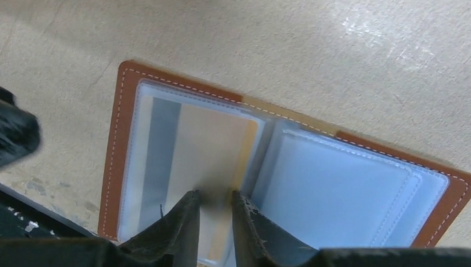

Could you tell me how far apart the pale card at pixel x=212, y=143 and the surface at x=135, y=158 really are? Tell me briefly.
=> About 0.043 m, straight-line.
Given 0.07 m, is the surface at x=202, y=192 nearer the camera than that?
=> No.
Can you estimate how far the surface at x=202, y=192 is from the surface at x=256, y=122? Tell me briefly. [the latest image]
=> Roughly 0.047 m in a straight line.
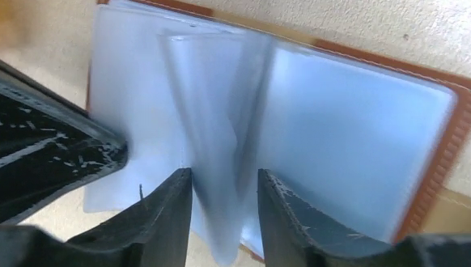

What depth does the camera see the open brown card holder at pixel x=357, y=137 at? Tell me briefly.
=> Around 0.137 m.
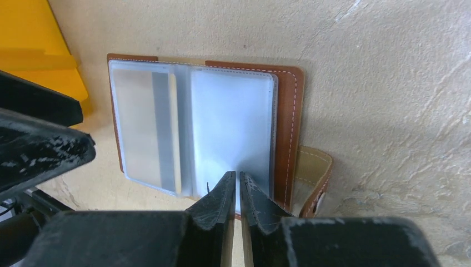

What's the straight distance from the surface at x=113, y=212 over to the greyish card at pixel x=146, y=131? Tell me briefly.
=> Close to 0.148 m.
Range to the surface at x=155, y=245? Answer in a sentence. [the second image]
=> I'd estimate 0.073 m.
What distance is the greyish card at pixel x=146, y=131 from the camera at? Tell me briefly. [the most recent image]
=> About 0.173 m.
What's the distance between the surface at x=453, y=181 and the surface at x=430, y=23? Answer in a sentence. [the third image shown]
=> They're about 0.065 m apart.
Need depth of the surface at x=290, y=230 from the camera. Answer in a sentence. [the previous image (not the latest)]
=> I'd estimate 0.081 m.
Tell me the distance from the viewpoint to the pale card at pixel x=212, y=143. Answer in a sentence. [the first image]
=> I'd say 0.142 m.
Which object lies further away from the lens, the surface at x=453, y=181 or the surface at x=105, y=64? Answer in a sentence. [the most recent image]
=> The surface at x=105, y=64 is deeper.
